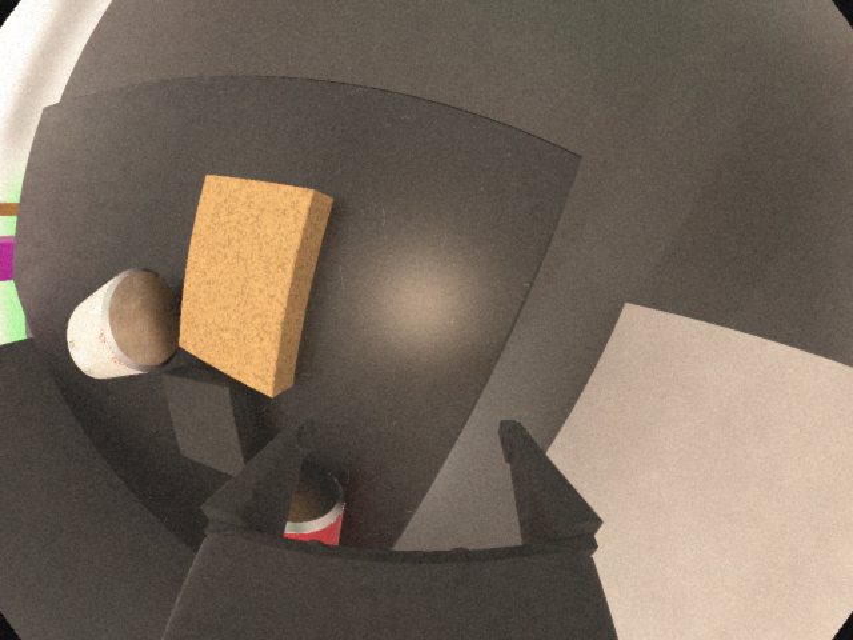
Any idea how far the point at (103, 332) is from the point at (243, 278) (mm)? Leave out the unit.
109
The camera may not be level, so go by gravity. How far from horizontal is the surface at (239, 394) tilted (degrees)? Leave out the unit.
90
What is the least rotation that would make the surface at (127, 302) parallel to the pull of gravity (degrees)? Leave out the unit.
0
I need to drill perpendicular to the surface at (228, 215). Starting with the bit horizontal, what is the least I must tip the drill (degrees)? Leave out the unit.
90
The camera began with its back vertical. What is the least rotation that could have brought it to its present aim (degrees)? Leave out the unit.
77
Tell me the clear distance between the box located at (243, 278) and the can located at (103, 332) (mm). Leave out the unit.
15
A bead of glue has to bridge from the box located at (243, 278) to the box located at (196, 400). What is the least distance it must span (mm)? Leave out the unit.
9
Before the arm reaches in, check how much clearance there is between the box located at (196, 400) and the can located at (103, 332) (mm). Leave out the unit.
7
